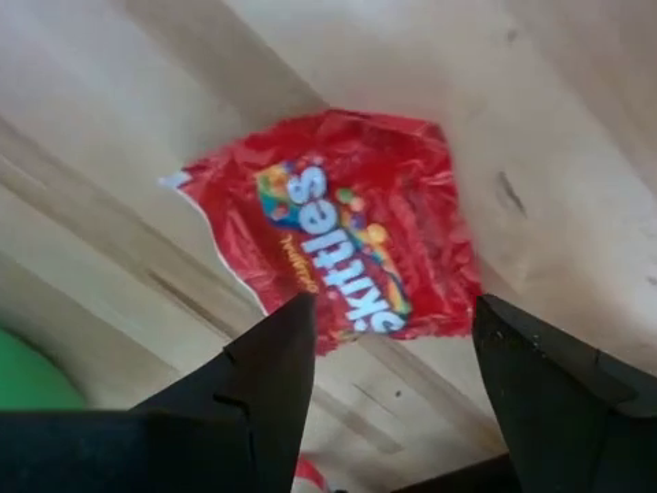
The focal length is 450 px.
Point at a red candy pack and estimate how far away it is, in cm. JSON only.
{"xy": [326, 196], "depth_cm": 11.9}
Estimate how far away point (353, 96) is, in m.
0.110
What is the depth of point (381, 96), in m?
0.109
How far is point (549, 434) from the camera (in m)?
0.074
